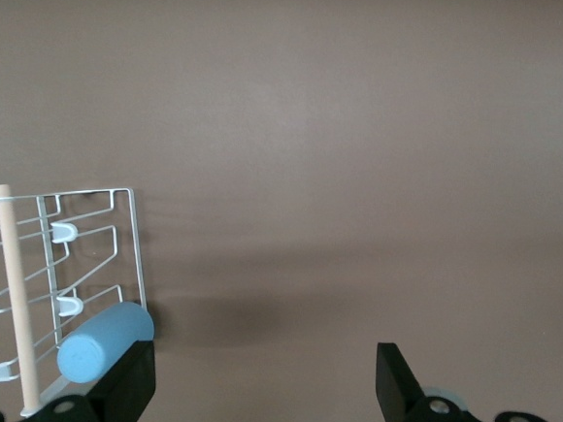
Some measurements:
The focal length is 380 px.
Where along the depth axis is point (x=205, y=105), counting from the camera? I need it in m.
About 0.532 m from the camera.
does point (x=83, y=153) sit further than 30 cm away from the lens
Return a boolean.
true
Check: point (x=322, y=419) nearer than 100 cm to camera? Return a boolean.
true
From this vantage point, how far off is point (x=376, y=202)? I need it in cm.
That's 54.9 cm.
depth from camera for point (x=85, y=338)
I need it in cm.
Roughly 40.7 cm.
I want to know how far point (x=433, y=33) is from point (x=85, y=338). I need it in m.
About 0.589 m.
